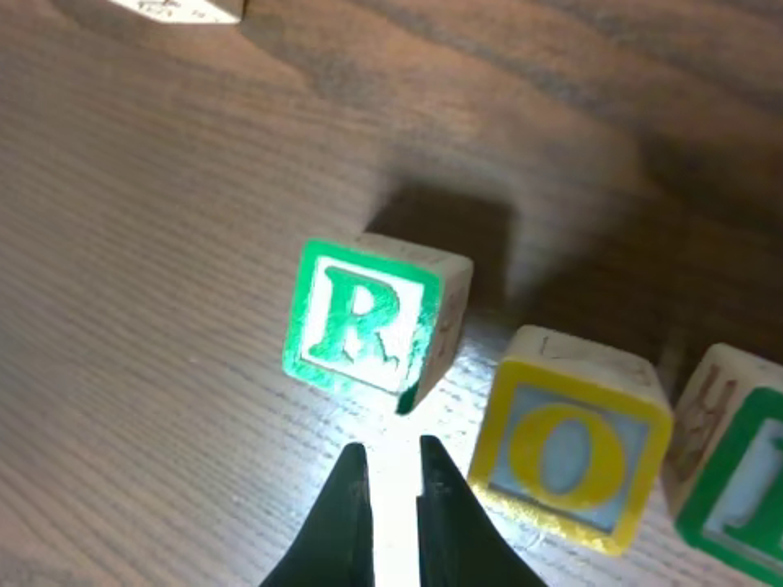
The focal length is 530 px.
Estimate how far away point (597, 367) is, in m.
0.098
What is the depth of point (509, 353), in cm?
9.9
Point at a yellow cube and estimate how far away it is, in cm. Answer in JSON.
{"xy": [573, 439], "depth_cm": 9.2}
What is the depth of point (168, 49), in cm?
14.8
